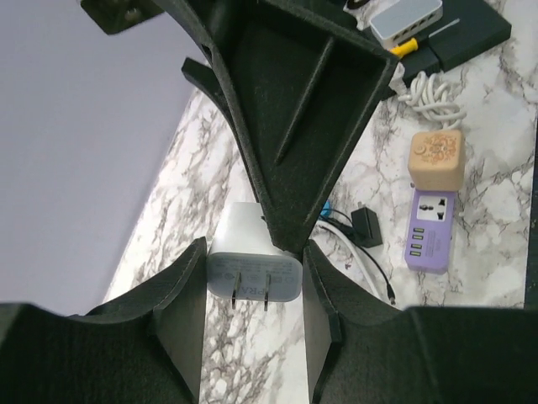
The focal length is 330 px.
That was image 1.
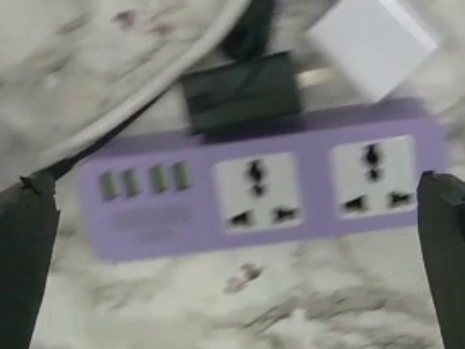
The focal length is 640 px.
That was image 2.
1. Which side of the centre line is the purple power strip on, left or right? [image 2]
right
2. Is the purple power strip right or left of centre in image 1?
right
